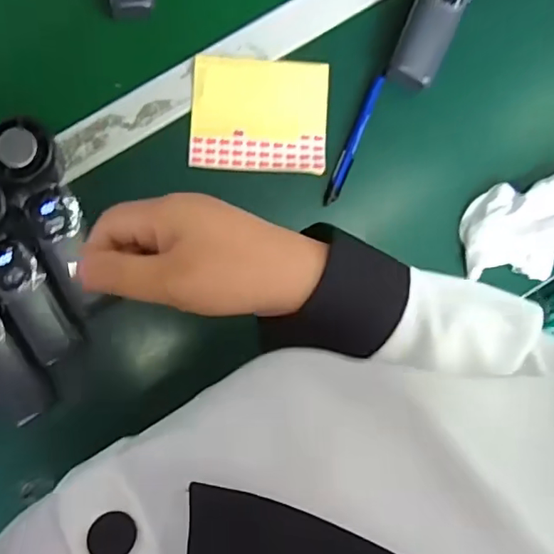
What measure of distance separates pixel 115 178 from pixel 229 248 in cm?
25.2

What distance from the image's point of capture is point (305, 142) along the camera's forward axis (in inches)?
19.50

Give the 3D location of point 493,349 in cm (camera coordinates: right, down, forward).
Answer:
(10.3, 3.5, 28.0)

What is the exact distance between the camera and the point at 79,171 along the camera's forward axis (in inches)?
17.93

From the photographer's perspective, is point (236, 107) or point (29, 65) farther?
point (29, 65)

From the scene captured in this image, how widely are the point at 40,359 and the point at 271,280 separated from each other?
0.854ft

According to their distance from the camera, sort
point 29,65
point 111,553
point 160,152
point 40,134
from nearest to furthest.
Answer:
1. point 111,553
2. point 40,134
3. point 160,152
4. point 29,65

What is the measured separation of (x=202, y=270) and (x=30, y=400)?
265 millimetres

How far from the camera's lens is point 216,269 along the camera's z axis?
0.822 feet

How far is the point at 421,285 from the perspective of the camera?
0.28m

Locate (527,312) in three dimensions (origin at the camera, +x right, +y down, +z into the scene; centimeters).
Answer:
(12.8, 1.9, 30.5)

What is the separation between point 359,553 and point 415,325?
0.426 feet

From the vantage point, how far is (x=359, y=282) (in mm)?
276

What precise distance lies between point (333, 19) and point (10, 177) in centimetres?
32.0

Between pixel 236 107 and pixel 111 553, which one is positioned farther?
pixel 236 107

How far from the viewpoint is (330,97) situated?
1.652ft

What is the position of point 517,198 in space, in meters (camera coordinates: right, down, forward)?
(0.205, -0.069, 0.509)

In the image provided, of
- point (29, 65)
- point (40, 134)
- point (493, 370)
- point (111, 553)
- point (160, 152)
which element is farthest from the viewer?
point (29, 65)

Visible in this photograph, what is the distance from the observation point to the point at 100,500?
0.665ft

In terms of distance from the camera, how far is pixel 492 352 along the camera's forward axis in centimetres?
28.0

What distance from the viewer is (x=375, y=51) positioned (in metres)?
0.51

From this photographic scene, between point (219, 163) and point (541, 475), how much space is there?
14.91 inches

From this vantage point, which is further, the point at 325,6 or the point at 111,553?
the point at 325,6
